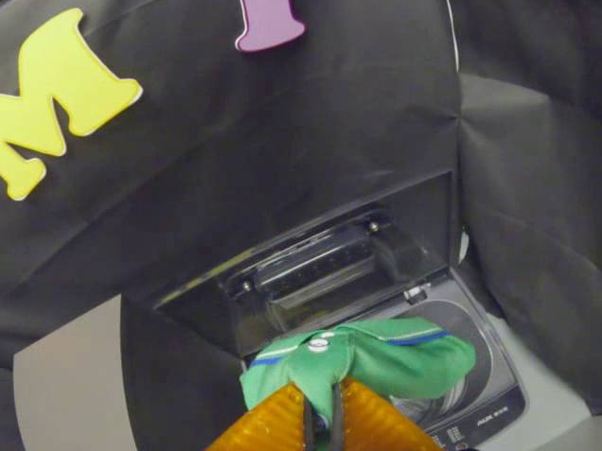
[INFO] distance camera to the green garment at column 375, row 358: 5.0 in
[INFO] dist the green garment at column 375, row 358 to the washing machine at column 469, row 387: 13.5 in
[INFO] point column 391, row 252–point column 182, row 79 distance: 19.2 in
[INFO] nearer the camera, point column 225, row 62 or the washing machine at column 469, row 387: The washing machine at column 469, row 387
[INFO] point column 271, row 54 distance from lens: 19.8 in
